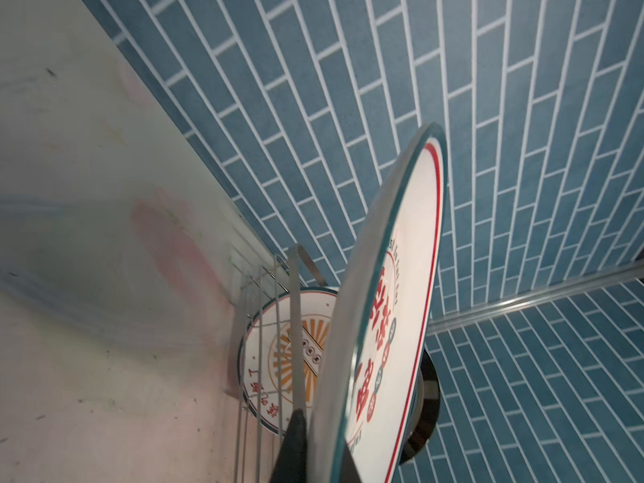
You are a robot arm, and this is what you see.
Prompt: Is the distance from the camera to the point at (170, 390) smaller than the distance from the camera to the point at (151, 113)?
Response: yes

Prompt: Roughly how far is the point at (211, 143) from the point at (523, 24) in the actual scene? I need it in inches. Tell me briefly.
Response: Estimated: 18.5 inches.

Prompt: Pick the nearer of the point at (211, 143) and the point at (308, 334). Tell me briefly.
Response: Should be the point at (308, 334).

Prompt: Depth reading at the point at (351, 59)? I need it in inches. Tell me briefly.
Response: Roughly 15.7 inches.

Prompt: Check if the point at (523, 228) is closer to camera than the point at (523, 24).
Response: no

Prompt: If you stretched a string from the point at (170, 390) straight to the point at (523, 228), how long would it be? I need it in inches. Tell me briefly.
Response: It's about 29.5 inches.

